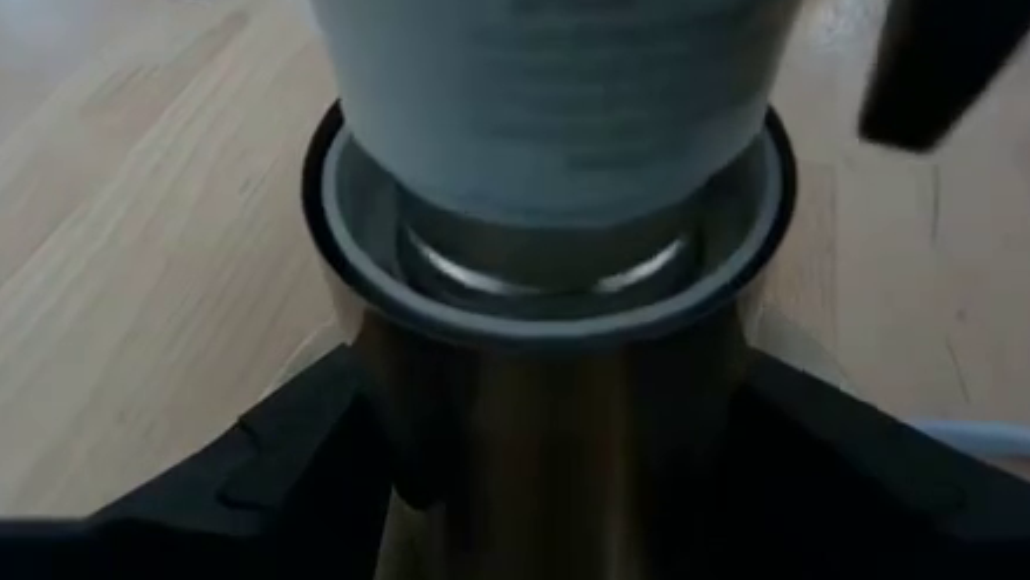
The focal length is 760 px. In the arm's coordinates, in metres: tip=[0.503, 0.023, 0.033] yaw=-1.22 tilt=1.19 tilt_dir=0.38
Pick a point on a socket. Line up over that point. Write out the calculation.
Socket: at (547, 386)
Where the gripper would land: (543, 460)
Offset right in the picture: about -0.001 m
Offset up in the picture: about -0.029 m (as if seen from straight overhead; perspective puts the point's pixel above the landing spot)
Picture right, in the arm's axes = (cos(yaw), sin(yaw)) = (cos(-1.22), sin(-1.22)) = (0.344, -0.939)
Picture up, in the arm's axes = (-sin(yaw), cos(yaw)) = (0.939, 0.344)
Move = offset right * picture right + offset up * picture up = -0.001 * (0.344, -0.939) + (-0.029) * (0.939, 0.344) = (-0.028, -0.009) m
New position = tip + move = (0.503, 0.023) + (-0.028, -0.009) = (0.475, 0.014) m
Distance to move = sqrt((-0.028)^2 + (-0.009)^2) = 0.029 m
Lined up before the move (within 0.02 m)? 0.029 >= 0.02, so no
